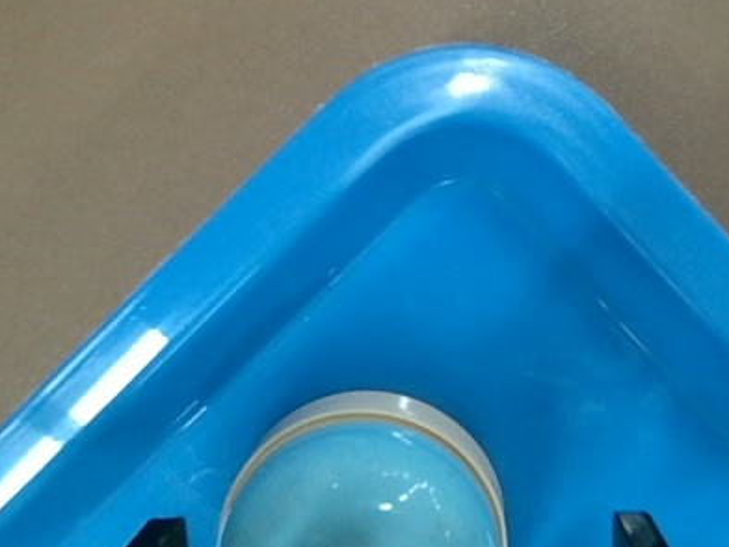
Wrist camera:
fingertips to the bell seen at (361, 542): 3.1 centimetres
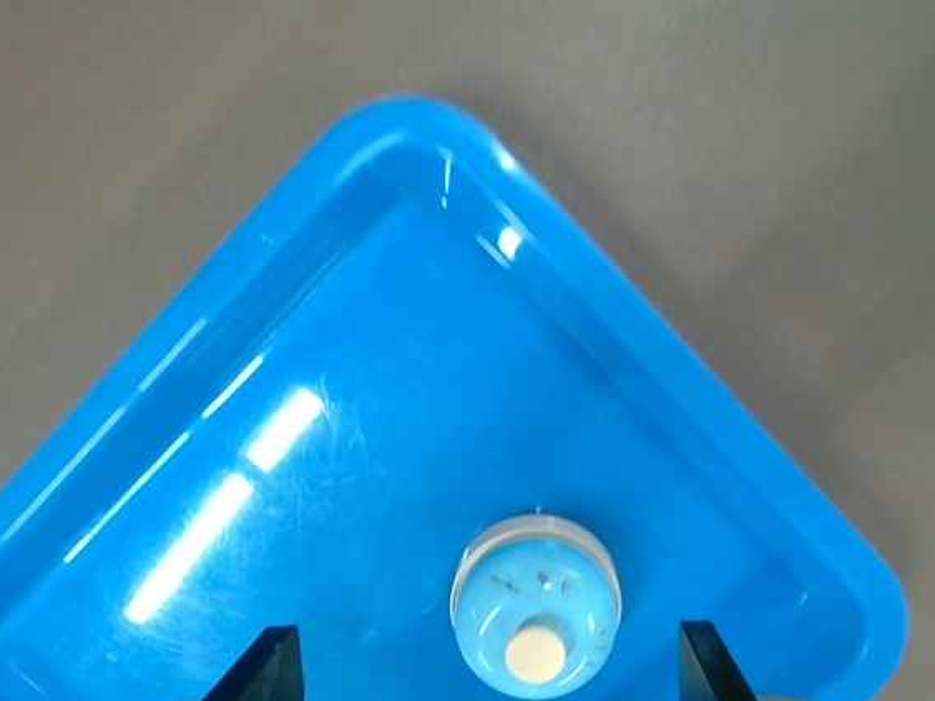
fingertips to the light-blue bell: 5.4 centimetres
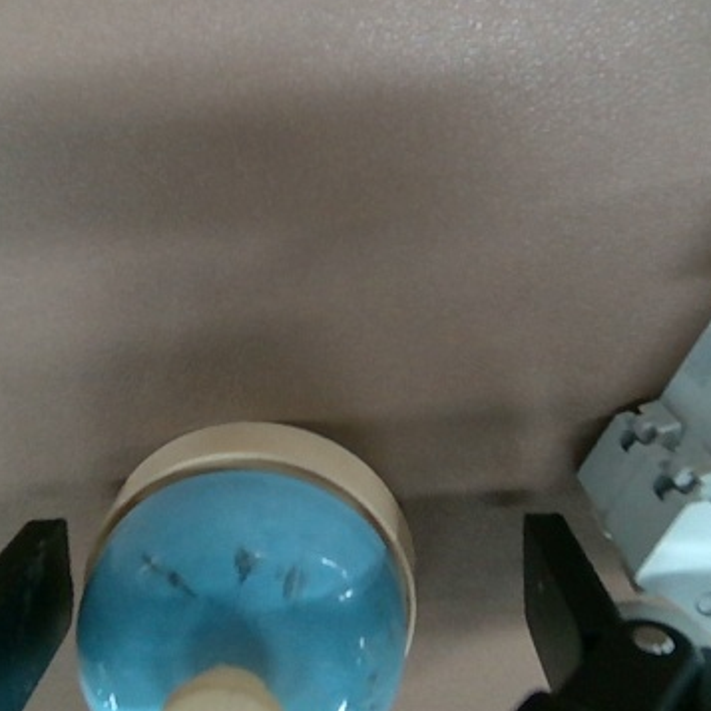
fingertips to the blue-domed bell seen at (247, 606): 4.5 centimetres
